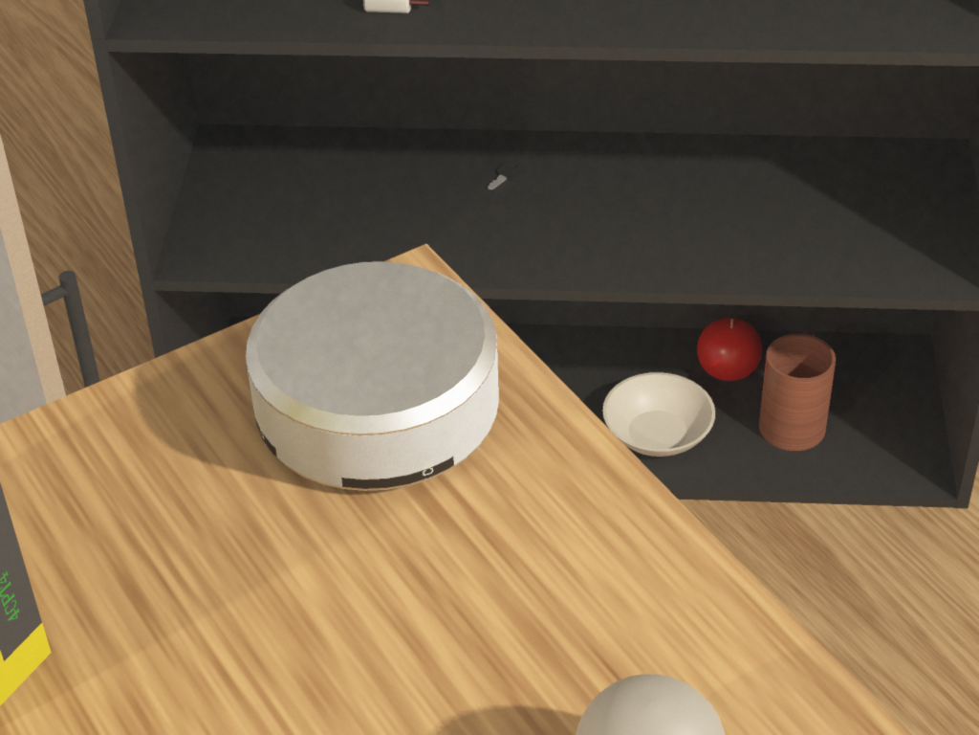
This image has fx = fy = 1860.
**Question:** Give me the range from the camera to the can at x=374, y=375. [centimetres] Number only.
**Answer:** 61.3

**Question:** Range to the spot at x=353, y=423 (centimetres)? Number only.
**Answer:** 60.0

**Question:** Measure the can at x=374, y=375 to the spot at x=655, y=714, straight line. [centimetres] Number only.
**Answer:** 16.5

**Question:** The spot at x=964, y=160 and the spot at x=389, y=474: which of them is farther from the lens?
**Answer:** spot at x=964, y=160

